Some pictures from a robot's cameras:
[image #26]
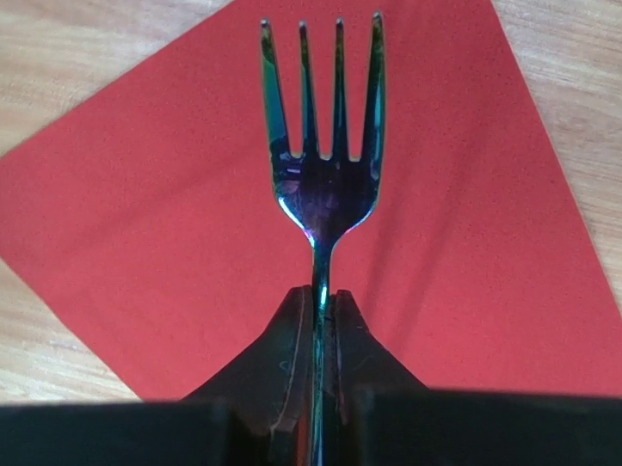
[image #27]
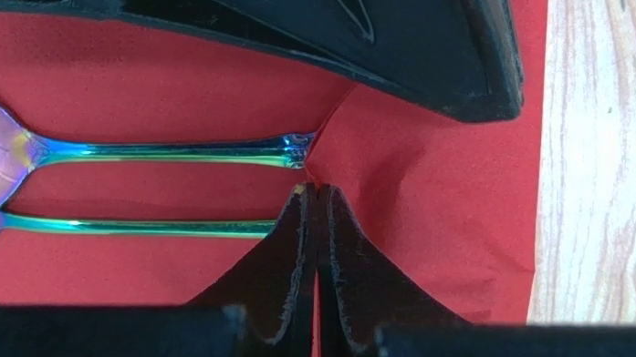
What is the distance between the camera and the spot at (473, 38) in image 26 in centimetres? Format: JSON {"value_cm": 15.9}
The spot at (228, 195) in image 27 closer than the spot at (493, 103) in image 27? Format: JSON {"value": false}
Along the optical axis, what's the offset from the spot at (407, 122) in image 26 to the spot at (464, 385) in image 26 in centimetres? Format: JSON {"value_cm": 5.3}
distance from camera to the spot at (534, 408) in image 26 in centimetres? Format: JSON {"value_cm": 3.3}
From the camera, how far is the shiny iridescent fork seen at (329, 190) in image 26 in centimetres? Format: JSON {"value_cm": 11.7}
